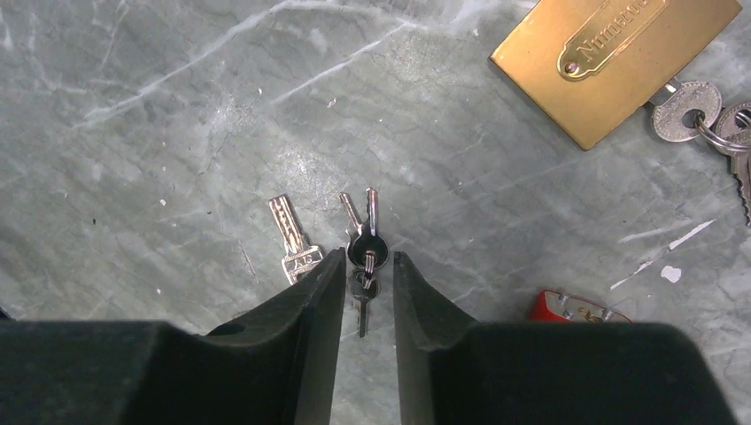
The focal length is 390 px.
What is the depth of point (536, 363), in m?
0.031
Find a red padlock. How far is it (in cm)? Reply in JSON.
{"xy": [559, 307], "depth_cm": 13.8}
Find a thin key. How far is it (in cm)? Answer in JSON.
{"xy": [363, 294], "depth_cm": 16.2}
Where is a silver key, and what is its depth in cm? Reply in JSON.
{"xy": [681, 97], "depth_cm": 12.3}
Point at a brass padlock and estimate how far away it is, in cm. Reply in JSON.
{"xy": [592, 52], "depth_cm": 11.6}
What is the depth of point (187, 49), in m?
0.152
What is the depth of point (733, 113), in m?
0.125
